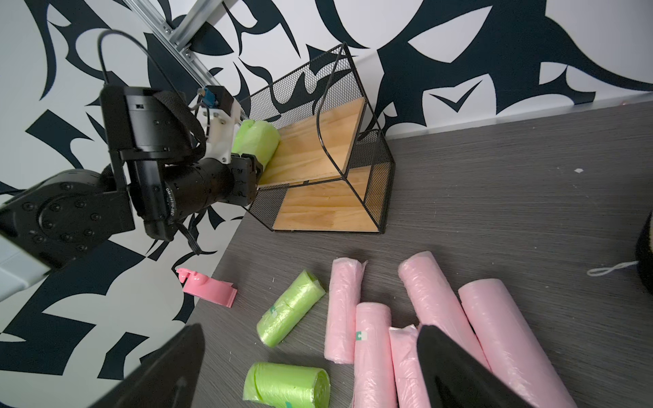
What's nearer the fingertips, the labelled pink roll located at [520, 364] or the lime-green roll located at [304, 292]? the labelled pink roll
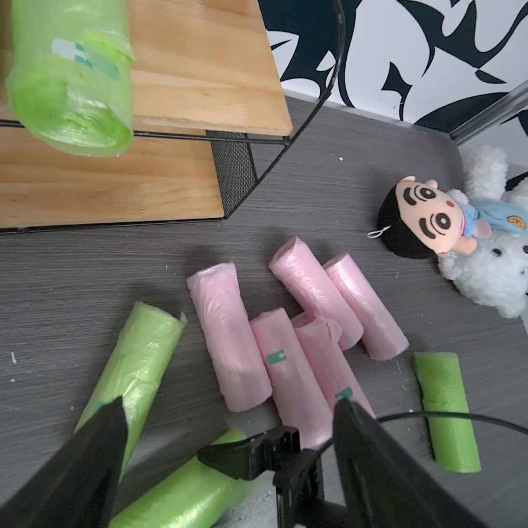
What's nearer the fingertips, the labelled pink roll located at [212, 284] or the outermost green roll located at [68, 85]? the outermost green roll
